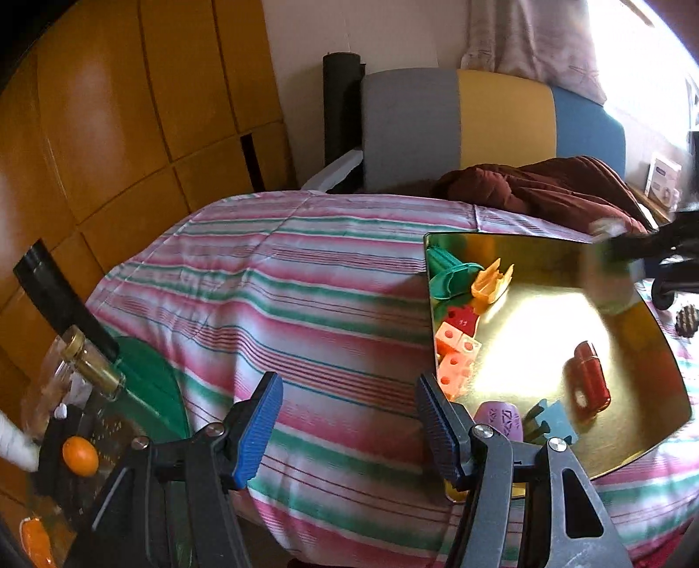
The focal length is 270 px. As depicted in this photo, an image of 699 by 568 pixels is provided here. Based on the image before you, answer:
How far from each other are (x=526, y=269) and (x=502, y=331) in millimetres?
125

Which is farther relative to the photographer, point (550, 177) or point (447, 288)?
point (550, 177)

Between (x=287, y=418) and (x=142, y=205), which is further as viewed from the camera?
(x=142, y=205)

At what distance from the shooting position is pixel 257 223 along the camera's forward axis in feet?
1.729

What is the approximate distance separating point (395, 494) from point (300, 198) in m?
0.581

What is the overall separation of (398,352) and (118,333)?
433mm

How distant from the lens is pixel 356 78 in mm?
909

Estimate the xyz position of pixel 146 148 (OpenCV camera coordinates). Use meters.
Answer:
(-0.616, -0.435, 0.575)

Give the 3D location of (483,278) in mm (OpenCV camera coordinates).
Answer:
(143, -8, 263)

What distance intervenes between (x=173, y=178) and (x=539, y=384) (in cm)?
102.3

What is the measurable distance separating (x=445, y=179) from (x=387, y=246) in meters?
0.464

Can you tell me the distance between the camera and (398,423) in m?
0.190

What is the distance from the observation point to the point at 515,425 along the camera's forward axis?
0.141m

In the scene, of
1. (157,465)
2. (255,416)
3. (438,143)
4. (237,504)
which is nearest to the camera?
(157,465)

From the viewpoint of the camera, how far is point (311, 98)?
3.699ft

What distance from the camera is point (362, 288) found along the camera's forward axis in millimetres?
326

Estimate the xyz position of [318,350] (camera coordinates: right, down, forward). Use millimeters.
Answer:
(-31, 66, 262)

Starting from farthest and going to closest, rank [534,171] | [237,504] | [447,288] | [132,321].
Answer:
1. [534,171]
2. [132,321]
3. [447,288]
4. [237,504]

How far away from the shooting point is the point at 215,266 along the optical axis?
419mm

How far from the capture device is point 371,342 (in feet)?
0.857

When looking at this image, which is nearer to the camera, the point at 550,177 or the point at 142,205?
the point at 550,177

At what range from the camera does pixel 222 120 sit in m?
0.847
